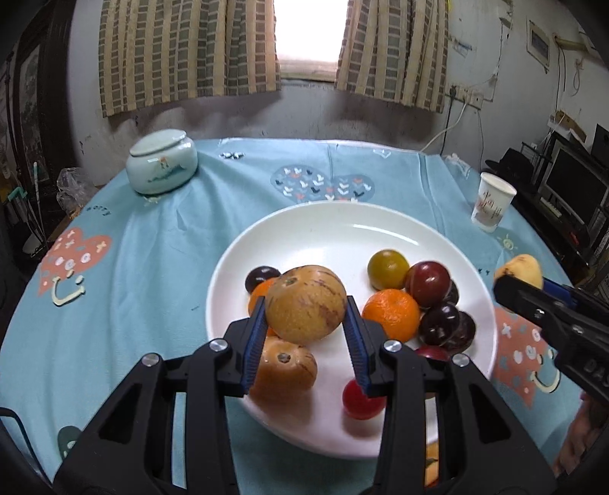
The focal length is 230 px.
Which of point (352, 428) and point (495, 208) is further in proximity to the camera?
point (495, 208)

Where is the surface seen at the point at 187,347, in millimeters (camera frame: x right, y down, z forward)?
(-96, 87, 160)

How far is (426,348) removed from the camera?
0.133m

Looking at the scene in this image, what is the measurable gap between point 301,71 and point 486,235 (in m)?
0.867

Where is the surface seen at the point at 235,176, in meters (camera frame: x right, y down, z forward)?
(-0.112, -0.106, 0.362)

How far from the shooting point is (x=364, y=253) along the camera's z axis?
9.87 inches

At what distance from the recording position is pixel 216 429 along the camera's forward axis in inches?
1.61

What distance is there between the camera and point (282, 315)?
0.101 meters

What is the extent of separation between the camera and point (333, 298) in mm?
105

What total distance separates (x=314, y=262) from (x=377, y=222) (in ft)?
0.299

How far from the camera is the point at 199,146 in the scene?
0.464m

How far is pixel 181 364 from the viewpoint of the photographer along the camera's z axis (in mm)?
72

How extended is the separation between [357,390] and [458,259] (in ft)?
0.597

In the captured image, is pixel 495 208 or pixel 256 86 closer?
pixel 495 208

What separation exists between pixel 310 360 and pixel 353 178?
320 millimetres

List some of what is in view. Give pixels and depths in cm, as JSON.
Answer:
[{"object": "tan fruit", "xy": [286, 367], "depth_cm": 12.3}, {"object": "paper cup", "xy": [491, 206], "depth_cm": 28.2}, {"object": "white plate", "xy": [342, 225], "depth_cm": 26.6}, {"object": "pale green lidded jar", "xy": [162, 161], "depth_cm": 30.1}, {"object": "brown streaked fruit", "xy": [305, 303], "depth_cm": 10.1}, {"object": "blue tablecloth", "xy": [152, 266], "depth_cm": 21.8}]

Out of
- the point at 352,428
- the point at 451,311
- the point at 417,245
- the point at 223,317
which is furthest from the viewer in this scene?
the point at 417,245

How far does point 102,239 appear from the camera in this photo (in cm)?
24.1
